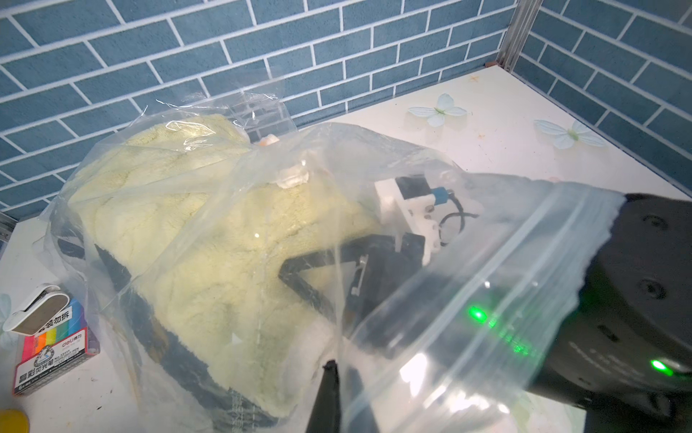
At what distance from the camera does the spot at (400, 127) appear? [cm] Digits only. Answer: 49.8
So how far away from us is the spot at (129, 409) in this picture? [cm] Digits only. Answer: 29.1
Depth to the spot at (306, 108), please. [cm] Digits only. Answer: 52.6
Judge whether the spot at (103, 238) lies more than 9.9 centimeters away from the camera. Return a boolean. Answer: true
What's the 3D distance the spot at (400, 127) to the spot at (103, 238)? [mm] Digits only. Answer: 486
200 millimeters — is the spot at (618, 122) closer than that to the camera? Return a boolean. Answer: false
